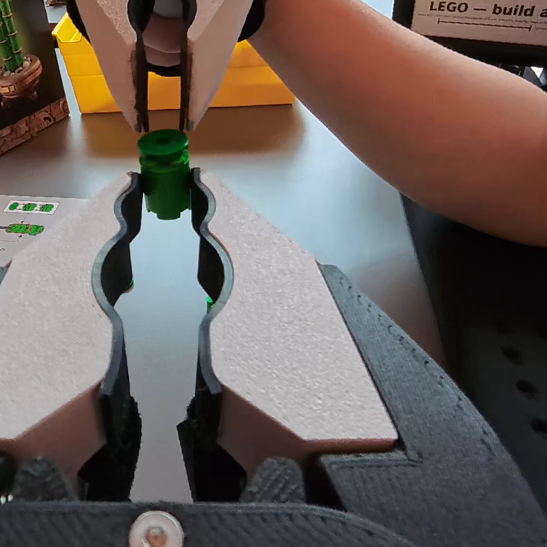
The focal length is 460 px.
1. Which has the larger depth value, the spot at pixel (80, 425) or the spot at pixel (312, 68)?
The spot at pixel (312, 68)
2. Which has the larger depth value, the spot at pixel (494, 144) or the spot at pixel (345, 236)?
The spot at pixel (345, 236)
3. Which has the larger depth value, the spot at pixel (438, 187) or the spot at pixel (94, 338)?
The spot at pixel (438, 187)
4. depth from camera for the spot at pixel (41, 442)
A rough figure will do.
62 millimeters
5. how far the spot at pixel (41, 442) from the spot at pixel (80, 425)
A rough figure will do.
6 millimeters
